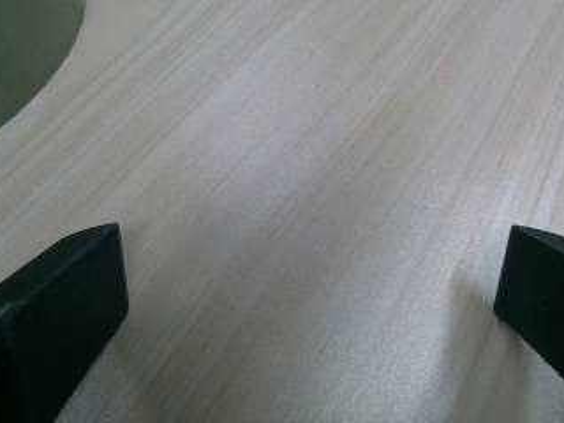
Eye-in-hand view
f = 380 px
* **depth order the spot at pixel [226, 27] vs the spot at pixel [355, 124] - farther:** the spot at pixel [226, 27]
* **the spot at pixel [267, 48] vs the spot at pixel [369, 281] farther:** the spot at pixel [267, 48]
* **depth excess of the spot at pixel [323, 238] over the spot at pixel [554, 360]:** 3 cm
* **camera depth of the spot at pixel [397, 92]:** 13 cm
